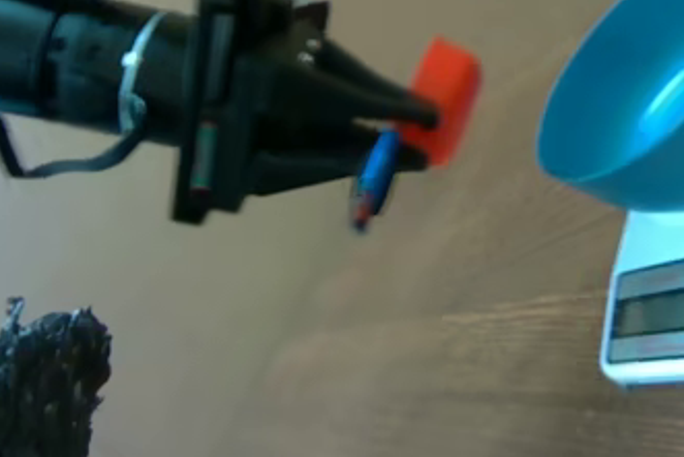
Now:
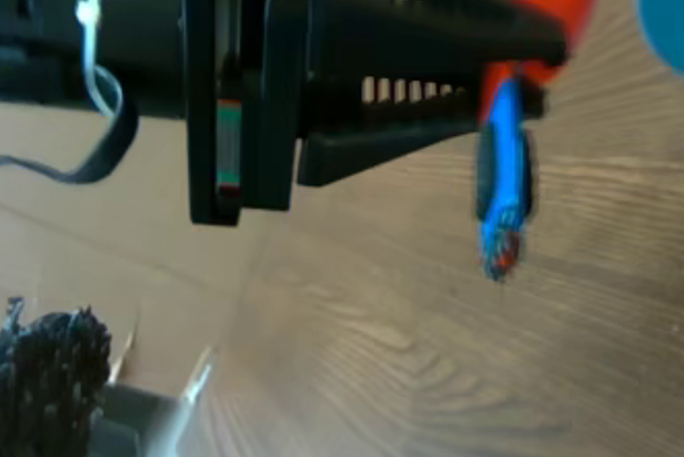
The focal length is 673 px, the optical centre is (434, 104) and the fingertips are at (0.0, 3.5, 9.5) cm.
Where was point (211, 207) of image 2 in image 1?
[186, 205]
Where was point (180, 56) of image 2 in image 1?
[181, 93]
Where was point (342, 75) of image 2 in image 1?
[280, 110]
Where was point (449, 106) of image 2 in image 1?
[354, 149]
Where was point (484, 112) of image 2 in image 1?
[377, 147]
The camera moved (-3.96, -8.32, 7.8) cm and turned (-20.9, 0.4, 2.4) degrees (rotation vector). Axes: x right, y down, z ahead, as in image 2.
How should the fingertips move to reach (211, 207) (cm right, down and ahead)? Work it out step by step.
Match in image 1: (186, 205)
Lens distortion: small
Without the rotation = (186, 205) rotated by (20.9, -0.4, -2.4) degrees = (177, -33)
Parallax in y = -33 - 207 = -240 px
Pixels from centre = -33 - 104 = -137 px
Depth = (focal length * move down - pixels from centre * move ahead) / parallax = (673 * (-8.32) - (-137) * 7.8) / (-240) = (-5599.36 - (-1068.6)) / (-240) = -4530.76 / (-240) = 18.9 cm
Right of the camera = (x - centre x) * depth / focal length = (211 - 434) * 18.9 / 673 = -6.3 cm
Down from the camera = (y - centre y) * depth / focal length = (207 - 104) * 18.9 / 673 = 2.9 cm
Offset = (right, down, depth) - fingertips = (-6.3, 2.9, 18.9) - (0.0, 3.5, 9.5) = (-6.3, -0.6, 9.4) cm
Would closing now pinch that exact spot? no
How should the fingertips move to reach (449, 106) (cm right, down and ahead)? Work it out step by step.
Match in image 1: (354, 149)
Lens distortion: small
Without the rotation = (354, 149) rotated by (20.9, -0.4, -2.4) degrees = (342, -99)
Parallax in y = -99 - 106 = -205 px
Pixels from centre = -99 - 104 = -203 px
Depth = (focal length * move down - pixels from centre * move ahead) / parallax = (673 * (-8.32) - (-203) * 7.8) / (-205) = (-5599.36 - (-1583.4)) / (-205) = -4015.96 / (-205) = 19.6 cm
Right of the camera = (x - centre x) * depth / focal length = (449 - 434) * 19.6 / 673 = 0.4 cm
Down from the camera = (y - centre y) * depth / focal length = (106 - 104) * 19.6 / 673 = 0.1 cm
Offset = (right, down, depth) - fingertips = (0.4, 0.1, 19.6) - (0.0, 3.5, 9.5) = (0.4, -3.4, 10.1) cm
Would closing now pinch that exact spot? no
